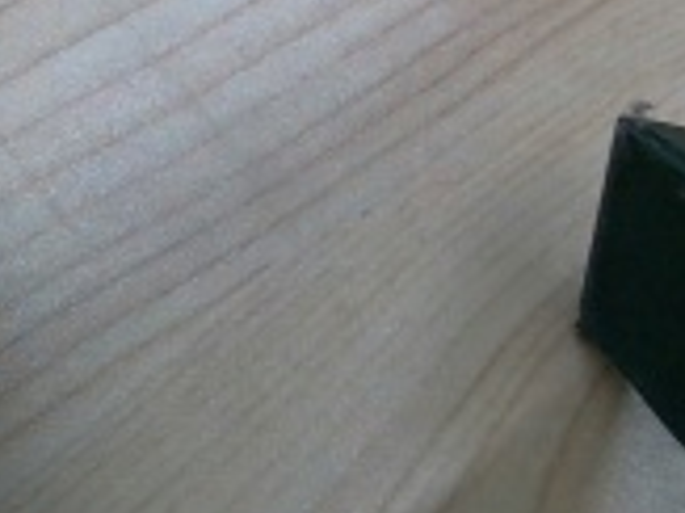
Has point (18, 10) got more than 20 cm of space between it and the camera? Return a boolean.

False

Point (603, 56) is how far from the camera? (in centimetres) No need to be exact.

Around 12 cm

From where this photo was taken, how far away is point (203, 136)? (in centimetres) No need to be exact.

Around 11 cm

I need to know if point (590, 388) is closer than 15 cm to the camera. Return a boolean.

True

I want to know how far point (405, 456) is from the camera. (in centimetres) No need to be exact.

Around 10 cm

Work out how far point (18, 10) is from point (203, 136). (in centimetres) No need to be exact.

Around 3 cm

